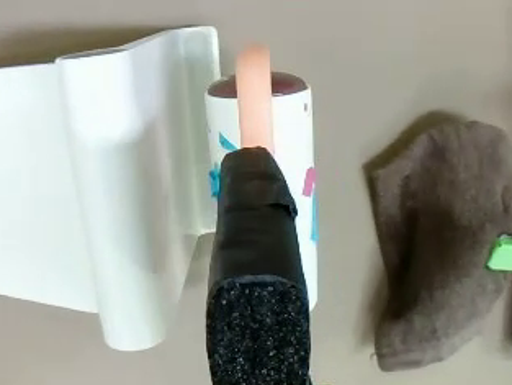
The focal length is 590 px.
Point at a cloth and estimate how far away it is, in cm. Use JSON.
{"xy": [440, 240], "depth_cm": 37.8}
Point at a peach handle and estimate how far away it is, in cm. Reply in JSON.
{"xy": [254, 77], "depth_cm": 16.0}
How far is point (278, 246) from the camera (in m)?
0.12
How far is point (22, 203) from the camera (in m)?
0.23
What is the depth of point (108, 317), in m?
0.21
